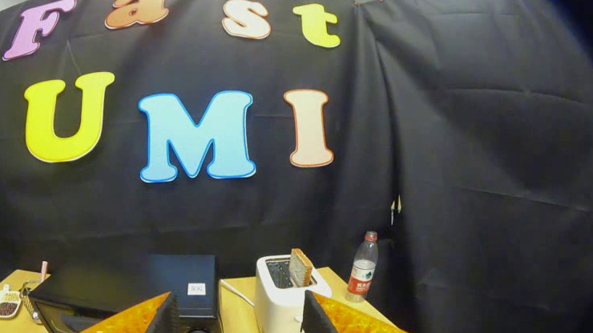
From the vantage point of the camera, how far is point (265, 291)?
16.64 inches

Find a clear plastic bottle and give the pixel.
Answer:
(362, 267)

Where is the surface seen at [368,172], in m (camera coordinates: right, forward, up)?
(0.270, 0.944, -0.021)

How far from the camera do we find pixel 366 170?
3.099 ft

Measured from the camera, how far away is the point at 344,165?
947 millimetres

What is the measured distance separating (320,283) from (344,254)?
517mm

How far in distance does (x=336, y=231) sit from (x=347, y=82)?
657 mm

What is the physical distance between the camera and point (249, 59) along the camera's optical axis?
2.652 ft

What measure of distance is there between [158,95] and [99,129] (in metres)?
0.21

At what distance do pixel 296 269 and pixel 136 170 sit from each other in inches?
21.20

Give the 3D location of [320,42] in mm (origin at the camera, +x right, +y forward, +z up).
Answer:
(121, 929, 577)

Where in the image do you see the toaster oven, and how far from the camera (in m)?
(183, 285), 0.356 m

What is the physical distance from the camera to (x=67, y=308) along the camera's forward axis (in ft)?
0.68

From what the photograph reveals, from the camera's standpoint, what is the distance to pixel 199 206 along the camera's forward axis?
2.381 ft

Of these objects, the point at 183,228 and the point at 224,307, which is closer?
the point at 224,307

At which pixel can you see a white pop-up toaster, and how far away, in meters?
[282, 310], 0.386 meters

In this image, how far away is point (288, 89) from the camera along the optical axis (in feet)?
2.85

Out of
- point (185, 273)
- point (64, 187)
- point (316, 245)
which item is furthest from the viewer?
point (316, 245)

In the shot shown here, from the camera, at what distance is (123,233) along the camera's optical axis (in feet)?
2.01
